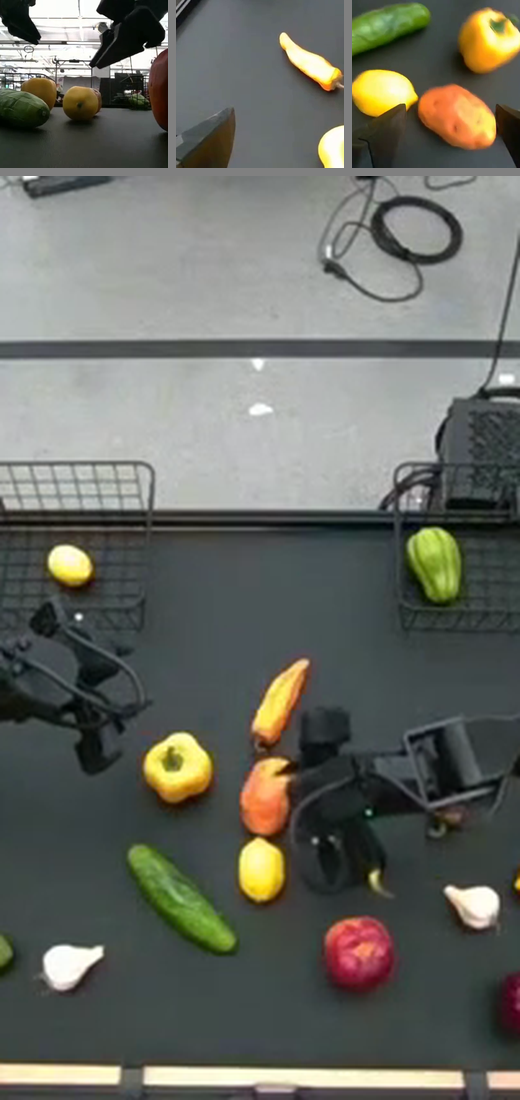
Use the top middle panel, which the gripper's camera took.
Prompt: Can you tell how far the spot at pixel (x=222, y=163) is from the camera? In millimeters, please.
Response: 90 mm

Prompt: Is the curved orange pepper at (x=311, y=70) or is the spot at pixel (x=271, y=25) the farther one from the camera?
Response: The spot at pixel (x=271, y=25)

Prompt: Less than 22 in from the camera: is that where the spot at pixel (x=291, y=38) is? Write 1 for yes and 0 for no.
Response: 1

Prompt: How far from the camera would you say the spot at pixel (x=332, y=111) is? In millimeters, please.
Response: 300 mm

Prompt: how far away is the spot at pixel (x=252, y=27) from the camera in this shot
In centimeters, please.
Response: 40.4 cm

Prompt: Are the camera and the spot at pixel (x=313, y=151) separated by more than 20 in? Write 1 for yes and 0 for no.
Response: 0

